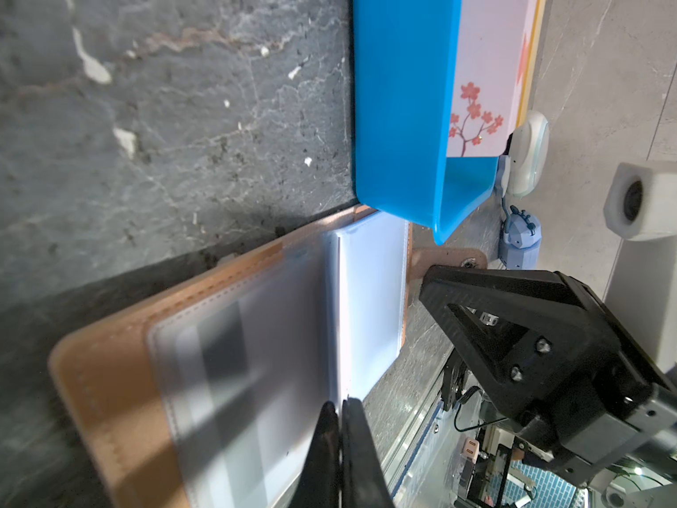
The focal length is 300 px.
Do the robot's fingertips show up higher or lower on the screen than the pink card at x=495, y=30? lower
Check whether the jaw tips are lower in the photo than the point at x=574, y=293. yes
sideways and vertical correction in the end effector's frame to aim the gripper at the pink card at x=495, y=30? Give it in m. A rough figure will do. right 0.05 and up 0.11
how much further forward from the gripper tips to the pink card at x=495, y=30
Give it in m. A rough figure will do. 0.05
